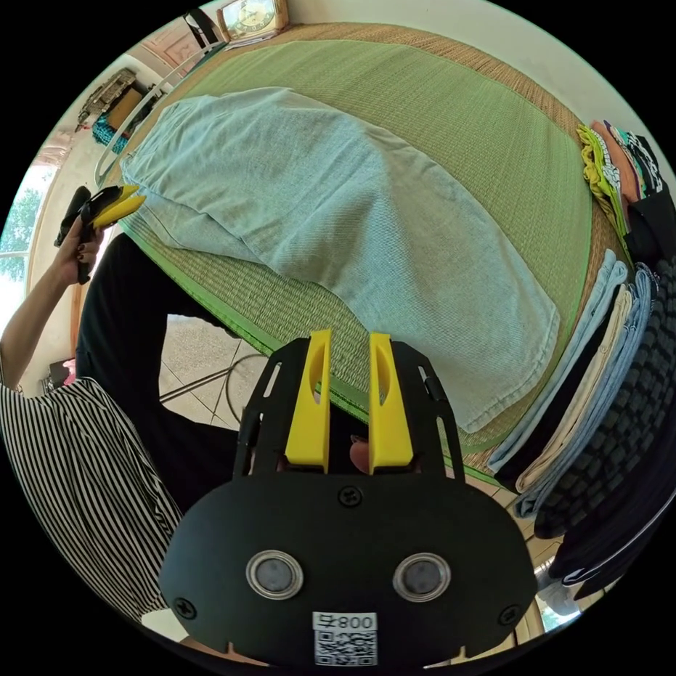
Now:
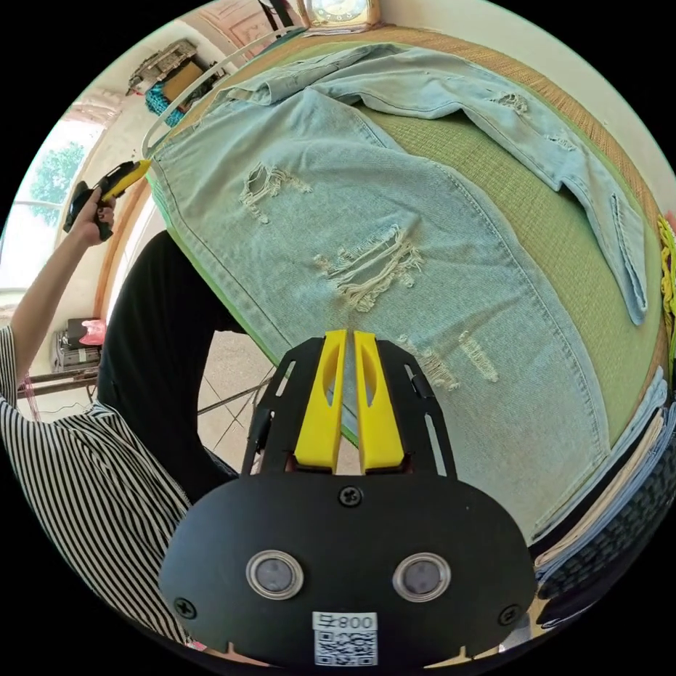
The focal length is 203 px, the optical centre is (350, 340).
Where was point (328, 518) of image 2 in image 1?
on the gripper
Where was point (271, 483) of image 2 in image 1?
on the gripper
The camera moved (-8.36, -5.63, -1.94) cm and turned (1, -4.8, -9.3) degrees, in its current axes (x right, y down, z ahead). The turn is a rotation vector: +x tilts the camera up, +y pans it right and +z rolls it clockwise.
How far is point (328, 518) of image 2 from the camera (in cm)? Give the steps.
In image 1: it moves with the camera, so can't triangulate
Estimated depth ≈ 4.0 cm
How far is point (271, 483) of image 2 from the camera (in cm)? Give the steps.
In image 1: it moves with the camera, so can't triangulate
Estimated depth ≈ 4.6 cm
